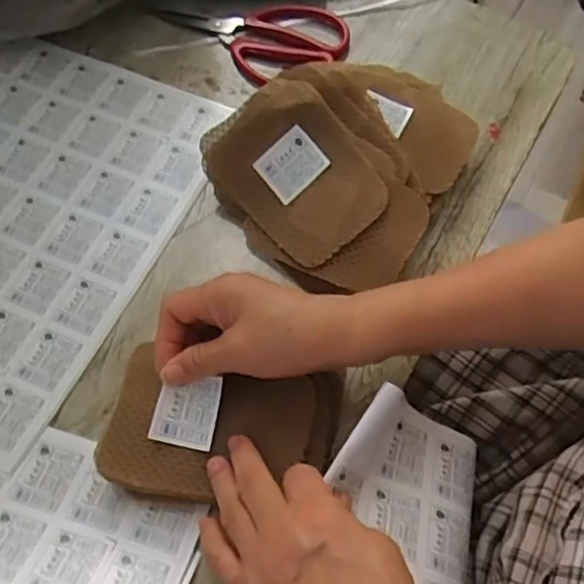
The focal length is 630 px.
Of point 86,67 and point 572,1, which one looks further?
point 572,1

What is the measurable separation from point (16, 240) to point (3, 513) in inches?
8.08

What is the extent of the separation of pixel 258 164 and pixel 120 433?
0.216 meters

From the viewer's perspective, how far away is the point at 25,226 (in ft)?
1.640

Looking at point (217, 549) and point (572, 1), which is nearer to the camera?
point (217, 549)

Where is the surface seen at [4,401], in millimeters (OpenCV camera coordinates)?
(-194, 74, 433)

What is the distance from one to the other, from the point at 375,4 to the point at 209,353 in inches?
16.03

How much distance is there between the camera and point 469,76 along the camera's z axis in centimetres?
55.7

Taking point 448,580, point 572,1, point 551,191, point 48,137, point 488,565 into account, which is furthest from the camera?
point 572,1

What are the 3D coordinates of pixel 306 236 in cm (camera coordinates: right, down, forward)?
(1.1, -4.0, 45.8)

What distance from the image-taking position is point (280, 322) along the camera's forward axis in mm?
357

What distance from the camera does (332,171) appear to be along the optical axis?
18.06 inches

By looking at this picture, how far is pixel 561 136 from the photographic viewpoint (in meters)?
1.160

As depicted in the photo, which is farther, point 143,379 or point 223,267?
point 223,267

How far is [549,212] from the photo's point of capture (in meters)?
1.148

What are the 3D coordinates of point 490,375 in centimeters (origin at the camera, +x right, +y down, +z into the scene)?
(14.6, 6.1, 45.7)

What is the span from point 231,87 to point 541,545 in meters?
0.432

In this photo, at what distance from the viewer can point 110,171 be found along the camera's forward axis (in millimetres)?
523

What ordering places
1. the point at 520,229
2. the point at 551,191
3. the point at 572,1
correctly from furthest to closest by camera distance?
the point at 572,1, the point at 551,191, the point at 520,229

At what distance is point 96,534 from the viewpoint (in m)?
0.386

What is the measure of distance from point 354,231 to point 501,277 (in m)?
0.116

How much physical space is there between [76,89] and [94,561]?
394mm

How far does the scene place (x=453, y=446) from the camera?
0.415 metres
